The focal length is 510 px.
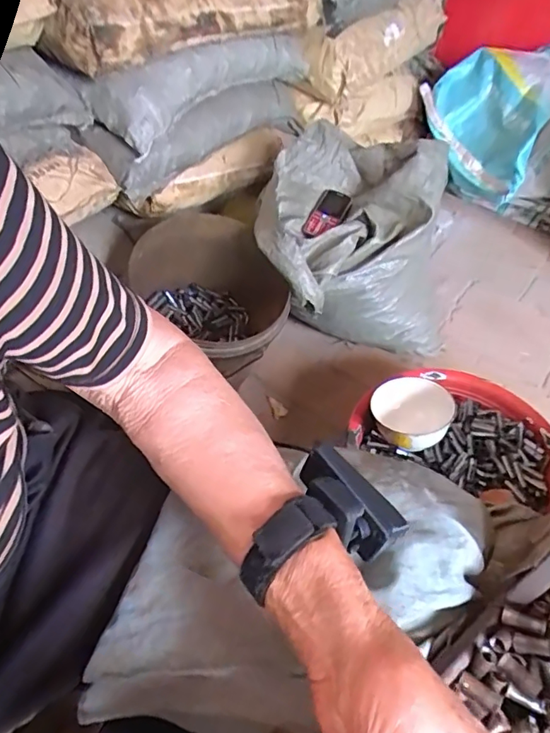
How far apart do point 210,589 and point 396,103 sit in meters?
1.230

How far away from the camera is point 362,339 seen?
39.95 inches

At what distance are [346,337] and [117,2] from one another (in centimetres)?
67.4

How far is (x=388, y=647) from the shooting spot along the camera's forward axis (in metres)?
0.233

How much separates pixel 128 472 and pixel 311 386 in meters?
0.709

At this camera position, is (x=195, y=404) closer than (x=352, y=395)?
Yes

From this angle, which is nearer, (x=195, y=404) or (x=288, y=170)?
(x=195, y=404)

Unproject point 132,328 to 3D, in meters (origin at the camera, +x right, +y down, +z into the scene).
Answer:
(-0.090, -0.024, 0.318)

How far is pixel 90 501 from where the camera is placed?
1.281ft

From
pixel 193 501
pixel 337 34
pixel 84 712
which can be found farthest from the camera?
pixel 337 34

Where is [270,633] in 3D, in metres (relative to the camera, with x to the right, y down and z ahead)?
(-0.003, 0.177, 0.336)

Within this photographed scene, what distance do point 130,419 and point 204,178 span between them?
731 mm

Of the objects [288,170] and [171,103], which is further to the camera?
[288,170]

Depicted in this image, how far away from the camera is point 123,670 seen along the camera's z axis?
0.339m

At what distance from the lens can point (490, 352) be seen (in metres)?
1.107

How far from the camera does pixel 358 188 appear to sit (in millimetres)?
924

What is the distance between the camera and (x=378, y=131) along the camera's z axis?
1.257m

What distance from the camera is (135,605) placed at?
350mm

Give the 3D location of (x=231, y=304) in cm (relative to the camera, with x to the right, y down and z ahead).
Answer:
(-8.5, -12.1, 99.9)

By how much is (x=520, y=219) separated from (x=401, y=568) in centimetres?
133.7

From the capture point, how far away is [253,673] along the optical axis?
1.070ft

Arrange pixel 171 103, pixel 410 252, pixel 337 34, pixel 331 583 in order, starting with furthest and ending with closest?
1. pixel 337 34
2. pixel 410 252
3. pixel 171 103
4. pixel 331 583

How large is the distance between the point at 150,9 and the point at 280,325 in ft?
1.603
